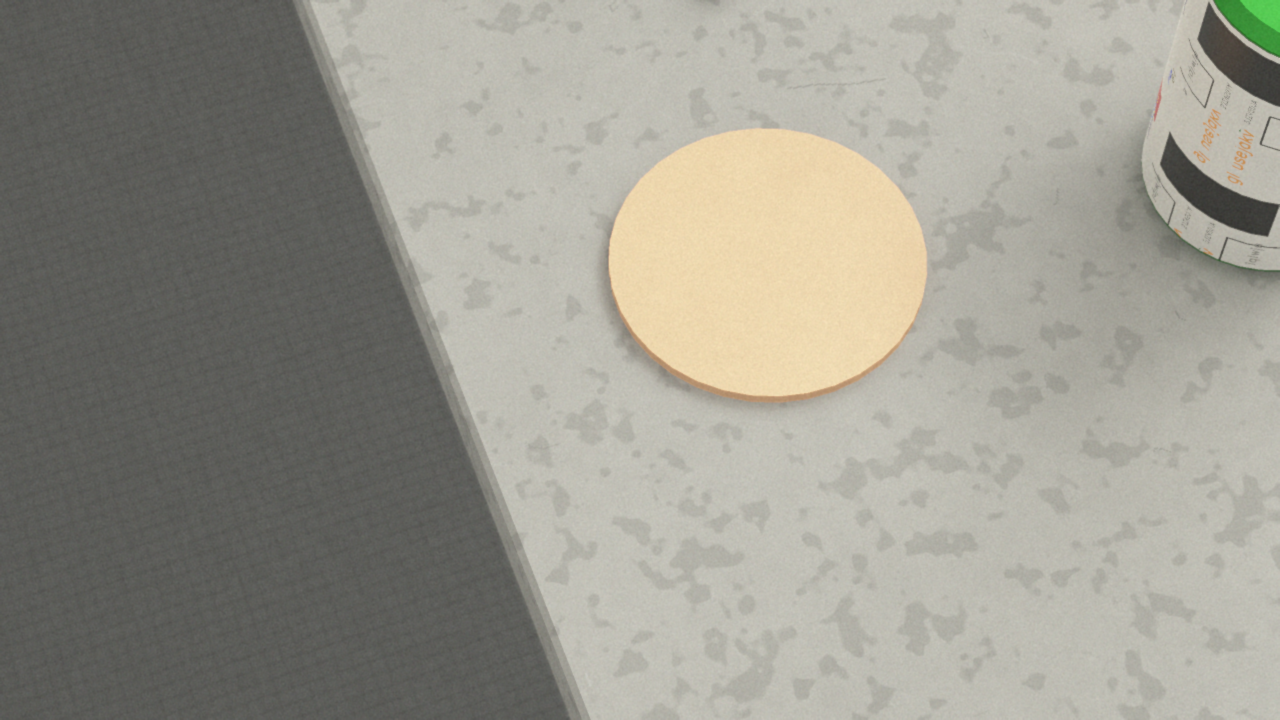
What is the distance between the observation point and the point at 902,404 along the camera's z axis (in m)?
0.771

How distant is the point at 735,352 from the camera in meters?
0.776

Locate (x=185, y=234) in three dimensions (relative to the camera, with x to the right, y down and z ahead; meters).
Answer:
(-0.334, -0.092, 1.885)

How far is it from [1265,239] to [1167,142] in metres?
0.042

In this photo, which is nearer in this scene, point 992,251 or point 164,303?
point 992,251

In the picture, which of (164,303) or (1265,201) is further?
(164,303)

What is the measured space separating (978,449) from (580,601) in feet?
0.420

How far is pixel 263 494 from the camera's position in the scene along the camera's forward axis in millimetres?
1775

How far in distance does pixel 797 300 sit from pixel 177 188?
3.911 feet

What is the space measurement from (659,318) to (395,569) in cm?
99.1

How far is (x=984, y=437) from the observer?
2.510 ft

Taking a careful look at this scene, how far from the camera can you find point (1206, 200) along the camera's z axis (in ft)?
2.536

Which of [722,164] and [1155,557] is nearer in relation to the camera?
[1155,557]

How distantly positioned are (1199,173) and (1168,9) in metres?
0.101

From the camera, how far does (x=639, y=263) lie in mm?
792

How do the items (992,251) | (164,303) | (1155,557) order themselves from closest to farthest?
(1155,557) → (992,251) → (164,303)

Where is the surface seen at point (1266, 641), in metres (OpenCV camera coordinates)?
(0.179, 0.080, 0.731)

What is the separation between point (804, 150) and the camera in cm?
81.4

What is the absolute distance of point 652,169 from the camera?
810 mm

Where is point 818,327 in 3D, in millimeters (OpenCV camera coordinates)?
(54, -10, 780)

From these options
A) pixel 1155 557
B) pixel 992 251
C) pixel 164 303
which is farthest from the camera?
pixel 164 303

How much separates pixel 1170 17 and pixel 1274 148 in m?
0.120

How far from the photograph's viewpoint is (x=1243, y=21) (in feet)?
2.326
